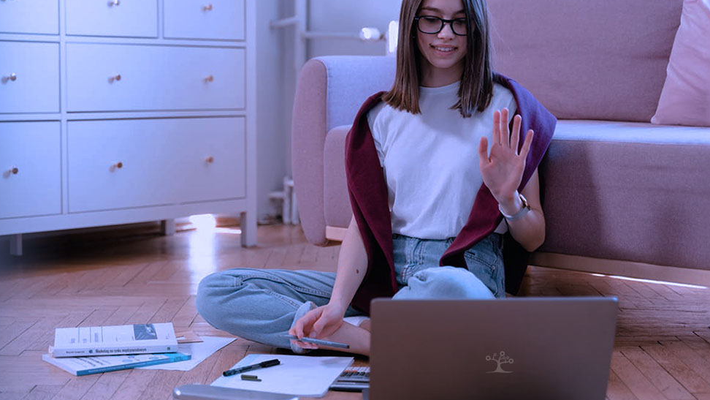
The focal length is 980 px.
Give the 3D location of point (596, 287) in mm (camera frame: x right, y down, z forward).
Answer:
(621, 226, 2540)

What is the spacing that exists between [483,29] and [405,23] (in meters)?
0.14

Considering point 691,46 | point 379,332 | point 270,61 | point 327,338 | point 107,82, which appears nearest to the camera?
point 379,332

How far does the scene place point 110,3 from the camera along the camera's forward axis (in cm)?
272

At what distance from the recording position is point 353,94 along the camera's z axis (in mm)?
2325

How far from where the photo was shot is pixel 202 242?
3213mm

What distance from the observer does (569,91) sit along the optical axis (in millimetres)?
2501

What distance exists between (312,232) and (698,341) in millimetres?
898

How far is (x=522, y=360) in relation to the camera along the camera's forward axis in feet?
4.19

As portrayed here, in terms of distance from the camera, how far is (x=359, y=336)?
5.66 ft

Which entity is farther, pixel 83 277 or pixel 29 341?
pixel 83 277

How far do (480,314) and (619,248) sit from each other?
2.39 feet

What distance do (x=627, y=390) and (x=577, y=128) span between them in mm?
677

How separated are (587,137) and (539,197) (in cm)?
15

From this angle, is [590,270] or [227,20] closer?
[590,270]

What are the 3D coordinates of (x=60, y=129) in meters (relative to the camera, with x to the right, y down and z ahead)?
(-0.81, -0.20, 2.66)

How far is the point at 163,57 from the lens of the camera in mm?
2853

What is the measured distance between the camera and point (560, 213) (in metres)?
1.95

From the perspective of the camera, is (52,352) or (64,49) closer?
(52,352)

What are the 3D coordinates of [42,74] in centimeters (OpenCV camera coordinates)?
(-85, -34, 262)

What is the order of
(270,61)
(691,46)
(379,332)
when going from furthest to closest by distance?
1. (270,61)
2. (691,46)
3. (379,332)

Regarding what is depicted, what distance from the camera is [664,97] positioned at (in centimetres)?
229

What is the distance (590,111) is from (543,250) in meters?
0.62
